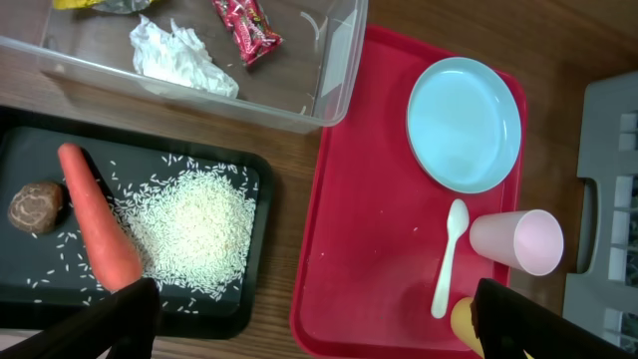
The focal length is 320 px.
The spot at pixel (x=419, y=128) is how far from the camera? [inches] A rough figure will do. About 17 in from the camera.
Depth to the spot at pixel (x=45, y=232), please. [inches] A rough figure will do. 12 in.
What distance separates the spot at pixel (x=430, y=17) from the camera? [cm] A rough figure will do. Depth: 46 cm.
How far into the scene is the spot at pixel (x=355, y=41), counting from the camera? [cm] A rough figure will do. Roughly 31 cm from the viewpoint.
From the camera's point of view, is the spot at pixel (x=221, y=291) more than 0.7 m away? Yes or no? No.
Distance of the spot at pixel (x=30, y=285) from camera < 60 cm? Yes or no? Yes.
